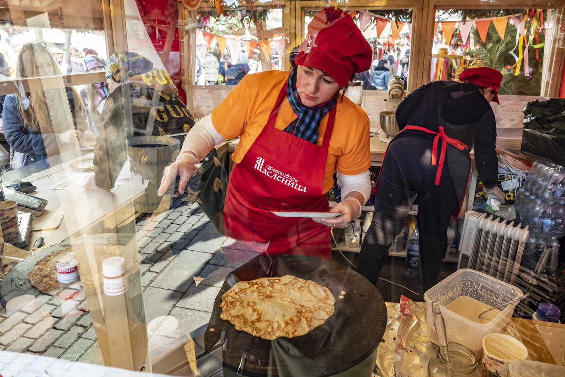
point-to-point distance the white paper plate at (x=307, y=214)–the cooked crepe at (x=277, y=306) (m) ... 0.32
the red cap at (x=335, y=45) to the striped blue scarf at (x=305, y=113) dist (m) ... 0.24
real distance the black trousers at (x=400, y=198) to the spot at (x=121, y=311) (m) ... 1.02
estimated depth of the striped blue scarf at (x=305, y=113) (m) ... 1.31
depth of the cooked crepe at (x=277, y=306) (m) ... 1.13
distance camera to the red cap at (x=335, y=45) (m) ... 1.15
